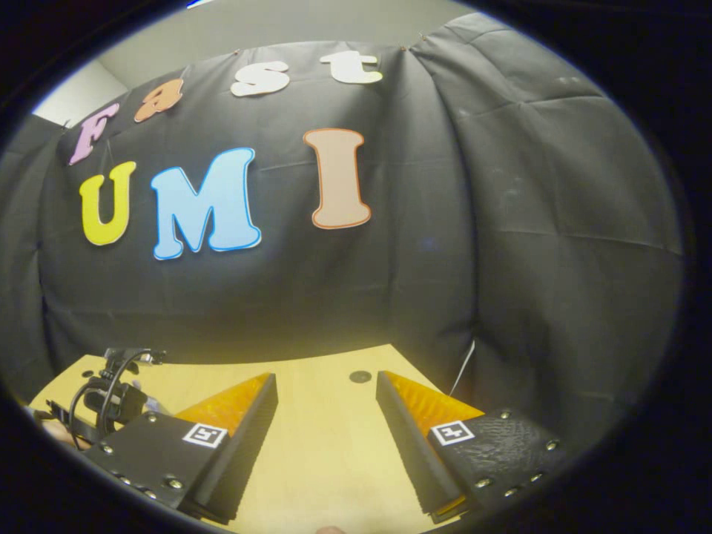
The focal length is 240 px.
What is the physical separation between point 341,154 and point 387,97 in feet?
1.08

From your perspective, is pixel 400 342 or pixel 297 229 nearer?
pixel 297 229

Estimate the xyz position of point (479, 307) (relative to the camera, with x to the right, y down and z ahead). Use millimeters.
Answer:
(339, 120, 579)

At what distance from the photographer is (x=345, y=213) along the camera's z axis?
0.59 meters

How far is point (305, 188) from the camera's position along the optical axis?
564 millimetres

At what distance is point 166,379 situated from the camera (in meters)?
0.39

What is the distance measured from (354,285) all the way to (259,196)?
36.3 cm

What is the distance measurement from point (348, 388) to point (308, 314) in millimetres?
251

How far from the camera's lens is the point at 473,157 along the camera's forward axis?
1.752ft

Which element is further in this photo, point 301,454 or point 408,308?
point 408,308

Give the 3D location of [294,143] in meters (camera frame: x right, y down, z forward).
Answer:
(-0.154, -0.380, 0.548)

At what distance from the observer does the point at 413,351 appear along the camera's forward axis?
0.64 metres

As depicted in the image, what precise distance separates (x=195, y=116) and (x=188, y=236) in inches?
18.47

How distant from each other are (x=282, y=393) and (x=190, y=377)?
25.8cm

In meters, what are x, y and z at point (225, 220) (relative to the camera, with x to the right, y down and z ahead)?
(-0.334, -0.140, 0.539)

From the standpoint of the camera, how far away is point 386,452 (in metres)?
0.25

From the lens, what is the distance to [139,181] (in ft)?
1.56

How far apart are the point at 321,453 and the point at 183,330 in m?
0.56

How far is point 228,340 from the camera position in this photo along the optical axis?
0.58 m

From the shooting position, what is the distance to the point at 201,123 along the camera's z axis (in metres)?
0.49
